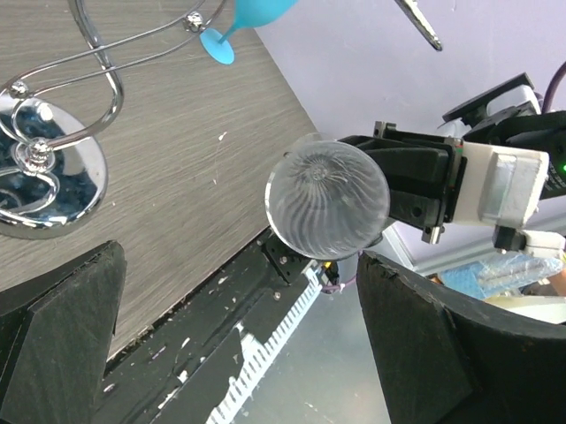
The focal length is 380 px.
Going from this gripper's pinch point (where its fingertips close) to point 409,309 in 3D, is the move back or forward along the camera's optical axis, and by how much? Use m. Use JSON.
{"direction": "back", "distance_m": 0.042}

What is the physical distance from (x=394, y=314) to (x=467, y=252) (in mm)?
786

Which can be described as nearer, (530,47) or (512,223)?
(512,223)

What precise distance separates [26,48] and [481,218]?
1.536ft

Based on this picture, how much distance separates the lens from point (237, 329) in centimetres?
45.4

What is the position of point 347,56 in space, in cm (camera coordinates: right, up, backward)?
(12.5, 30.7, -76.7)

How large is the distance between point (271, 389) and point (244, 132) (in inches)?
15.28

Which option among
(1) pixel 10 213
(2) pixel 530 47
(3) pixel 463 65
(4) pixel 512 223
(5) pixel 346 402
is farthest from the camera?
(3) pixel 463 65

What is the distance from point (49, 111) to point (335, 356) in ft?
1.60

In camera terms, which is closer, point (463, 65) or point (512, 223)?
point (512, 223)

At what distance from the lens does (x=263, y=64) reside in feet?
2.50

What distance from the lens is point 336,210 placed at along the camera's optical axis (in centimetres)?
17.7

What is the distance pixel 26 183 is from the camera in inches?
12.69

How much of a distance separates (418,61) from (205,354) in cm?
62.7

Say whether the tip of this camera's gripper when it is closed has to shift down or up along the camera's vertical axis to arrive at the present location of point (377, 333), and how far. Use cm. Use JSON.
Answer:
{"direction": "down", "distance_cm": 2.2}

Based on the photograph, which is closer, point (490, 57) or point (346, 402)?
point (346, 402)

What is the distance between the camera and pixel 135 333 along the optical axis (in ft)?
1.20

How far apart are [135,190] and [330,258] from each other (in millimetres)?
317

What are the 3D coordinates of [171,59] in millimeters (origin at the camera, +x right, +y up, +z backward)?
(-170, 231, -563)

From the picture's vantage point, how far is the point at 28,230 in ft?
1.05

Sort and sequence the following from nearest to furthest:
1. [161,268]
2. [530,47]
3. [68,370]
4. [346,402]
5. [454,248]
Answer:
[68,370] < [161,268] < [346,402] < [530,47] < [454,248]

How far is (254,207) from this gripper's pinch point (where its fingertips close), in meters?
0.43

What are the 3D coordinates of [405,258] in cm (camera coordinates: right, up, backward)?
(26.8, -10.2, -86.8)

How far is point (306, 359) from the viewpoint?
0.52 m

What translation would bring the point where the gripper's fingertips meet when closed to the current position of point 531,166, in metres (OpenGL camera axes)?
(0.156, 0.045, -0.079)

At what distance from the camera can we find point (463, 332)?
82mm

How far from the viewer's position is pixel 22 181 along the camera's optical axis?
12.60 inches
